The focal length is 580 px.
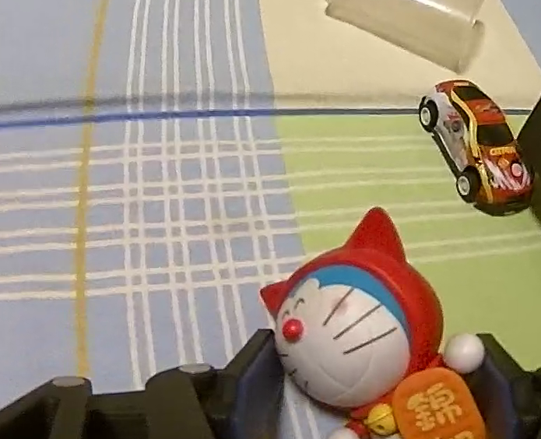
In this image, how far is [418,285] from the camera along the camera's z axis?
0.141m

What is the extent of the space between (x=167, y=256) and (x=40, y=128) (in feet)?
0.250

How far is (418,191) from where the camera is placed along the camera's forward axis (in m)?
0.218

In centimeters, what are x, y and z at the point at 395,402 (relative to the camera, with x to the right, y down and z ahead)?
(2.8, 4.4, 13.1)

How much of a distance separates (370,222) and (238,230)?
0.061 meters

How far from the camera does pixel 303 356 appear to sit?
138mm

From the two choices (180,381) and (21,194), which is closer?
(180,381)

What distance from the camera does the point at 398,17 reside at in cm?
25.8

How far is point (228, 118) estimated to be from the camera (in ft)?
0.742

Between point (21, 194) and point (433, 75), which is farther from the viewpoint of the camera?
point (433, 75)

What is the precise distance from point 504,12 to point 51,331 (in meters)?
0.288

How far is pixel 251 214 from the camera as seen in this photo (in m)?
0.203

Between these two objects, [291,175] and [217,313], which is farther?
[291,175]

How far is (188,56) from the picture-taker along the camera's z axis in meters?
0.243

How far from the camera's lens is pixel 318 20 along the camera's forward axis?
10.63 inches

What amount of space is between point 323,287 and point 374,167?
94 mm

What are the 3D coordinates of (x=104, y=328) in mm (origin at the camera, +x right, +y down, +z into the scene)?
(-52, 33, 172)
